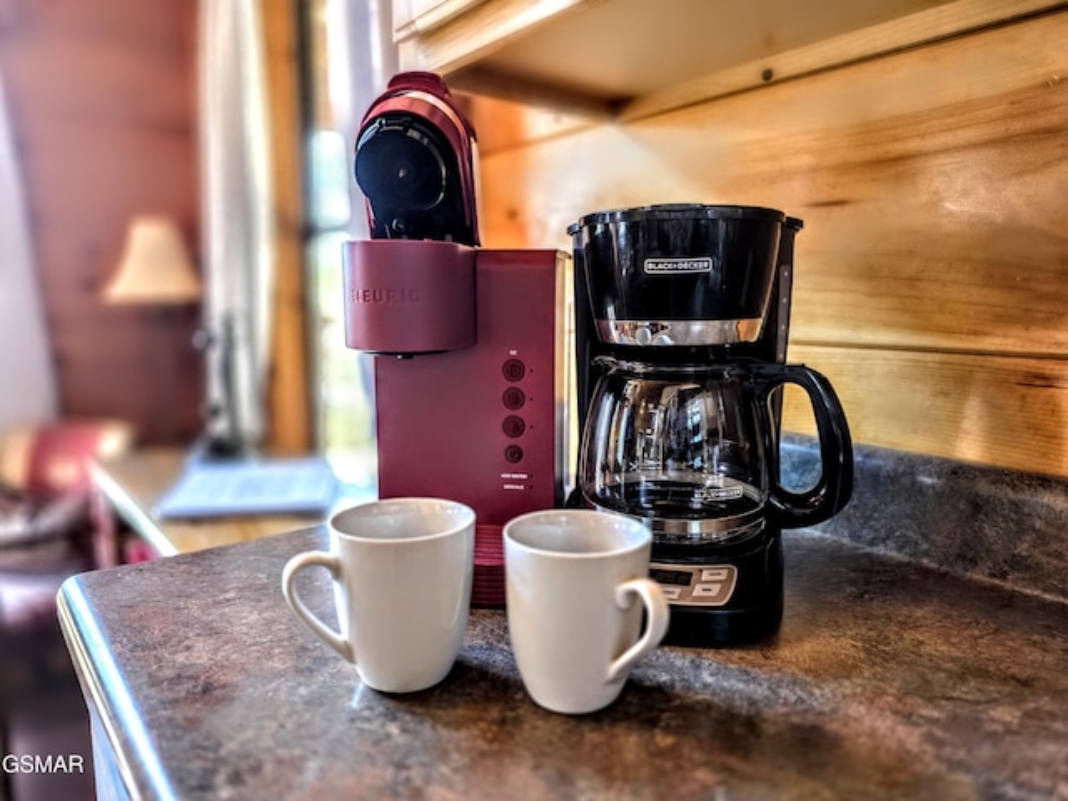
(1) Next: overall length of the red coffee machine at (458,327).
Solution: Roughly 0.369 meters.
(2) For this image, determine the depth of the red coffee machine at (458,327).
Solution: Roughly 0.689 meters.
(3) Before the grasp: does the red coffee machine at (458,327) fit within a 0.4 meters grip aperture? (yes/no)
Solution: Yes.
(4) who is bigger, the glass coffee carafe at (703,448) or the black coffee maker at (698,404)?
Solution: The black coffee maker.
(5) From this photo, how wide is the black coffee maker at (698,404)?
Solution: Roughly 0.164 meters.
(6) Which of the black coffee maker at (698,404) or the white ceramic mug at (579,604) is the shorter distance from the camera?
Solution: The white ceramic mug.
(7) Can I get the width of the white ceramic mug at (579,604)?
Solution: Roughly 0.109 meters.
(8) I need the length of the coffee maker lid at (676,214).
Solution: Roughly 0.142 meters.
